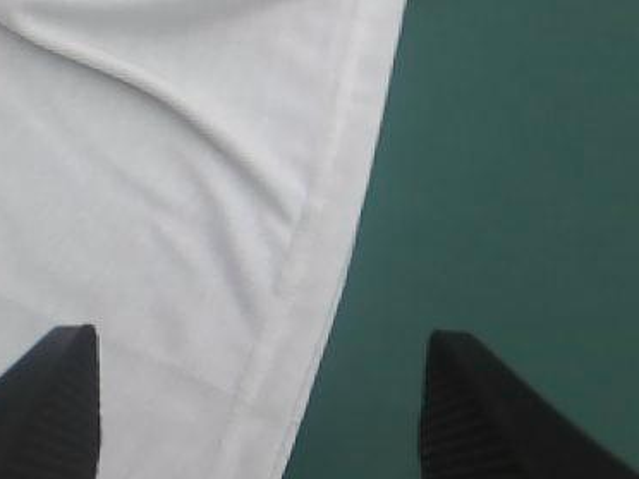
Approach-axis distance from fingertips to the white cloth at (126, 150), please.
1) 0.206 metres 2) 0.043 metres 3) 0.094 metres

1) 0.206 metres

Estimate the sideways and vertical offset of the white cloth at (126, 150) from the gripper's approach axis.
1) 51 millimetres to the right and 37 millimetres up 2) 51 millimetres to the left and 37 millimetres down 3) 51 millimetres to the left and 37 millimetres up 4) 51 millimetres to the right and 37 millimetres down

2) 51 millimetres to the left and 37 millimetres down

